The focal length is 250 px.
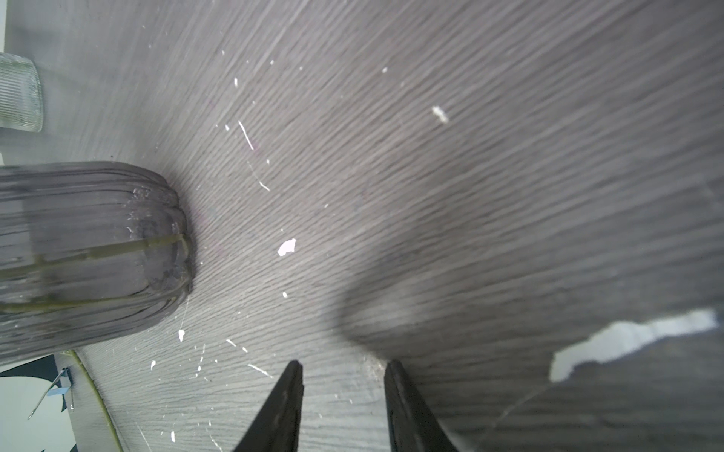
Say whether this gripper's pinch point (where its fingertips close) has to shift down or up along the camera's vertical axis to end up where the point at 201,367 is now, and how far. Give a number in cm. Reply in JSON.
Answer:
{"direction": "down", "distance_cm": 4.2}

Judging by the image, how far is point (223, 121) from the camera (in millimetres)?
134

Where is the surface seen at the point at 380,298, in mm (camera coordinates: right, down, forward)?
(12, 25, 95)

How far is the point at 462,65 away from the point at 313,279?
0.091 meters

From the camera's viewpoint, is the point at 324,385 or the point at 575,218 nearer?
the point at 575,218

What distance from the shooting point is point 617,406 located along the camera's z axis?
6.3cm

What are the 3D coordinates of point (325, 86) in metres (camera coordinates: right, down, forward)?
(-0.009, -0.051, 0.098)

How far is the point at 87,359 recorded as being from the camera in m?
0.365

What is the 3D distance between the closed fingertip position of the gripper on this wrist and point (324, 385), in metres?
0.029

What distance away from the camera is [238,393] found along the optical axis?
156 mm

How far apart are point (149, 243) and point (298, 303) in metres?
0.101

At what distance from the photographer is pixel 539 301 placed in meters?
0.069

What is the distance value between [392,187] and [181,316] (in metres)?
0.185

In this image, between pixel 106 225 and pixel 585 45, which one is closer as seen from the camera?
pixel 585 45

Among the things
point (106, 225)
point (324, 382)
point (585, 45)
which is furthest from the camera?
point (106, 225)

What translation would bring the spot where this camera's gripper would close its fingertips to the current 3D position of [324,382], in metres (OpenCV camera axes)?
(-0.010, 0.016, 0.021)

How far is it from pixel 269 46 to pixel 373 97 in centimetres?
5.9

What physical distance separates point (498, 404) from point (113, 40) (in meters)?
0.317

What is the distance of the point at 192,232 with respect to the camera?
0.537ft

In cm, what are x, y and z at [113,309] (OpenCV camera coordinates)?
(-13.1, 4.3, 14.1)

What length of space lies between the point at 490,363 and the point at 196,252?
16.8 centimetres

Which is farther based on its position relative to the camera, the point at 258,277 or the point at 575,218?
the point at 258,277

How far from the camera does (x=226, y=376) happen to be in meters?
0.162

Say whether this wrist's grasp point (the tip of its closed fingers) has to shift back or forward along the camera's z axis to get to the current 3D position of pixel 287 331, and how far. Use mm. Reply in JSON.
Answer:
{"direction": "forward", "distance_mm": 31}

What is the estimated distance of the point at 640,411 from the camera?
0.060 meters

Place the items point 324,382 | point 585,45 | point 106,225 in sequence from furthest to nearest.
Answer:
point 106,225, point 324,382, point 585,45

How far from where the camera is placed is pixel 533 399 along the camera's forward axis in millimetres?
72
